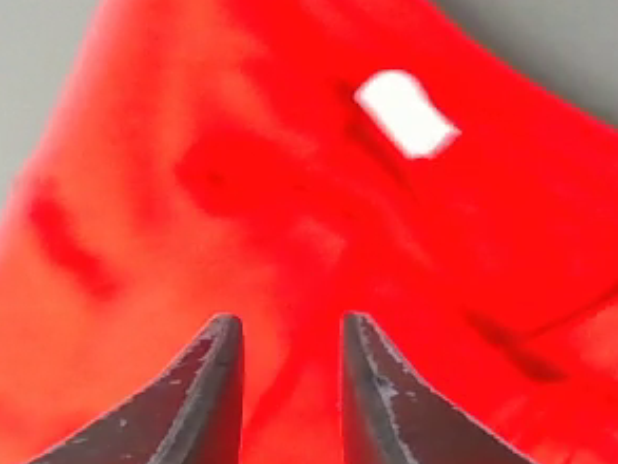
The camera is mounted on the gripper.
nearest pick (point (292, 420), point (165, 418)): Point (165, 418).
nearest pick (point (372, 15), point (74, 20)): Point (372, 15).
distance from camera to point (382, 112): 0.243 meters.
point (311, 437) distance to camera: 0.267 meters.
measured distance point (311, 437) to point (292, 420): 0.008 meters.
depth reading for point (296, 216): 0.262 meters.
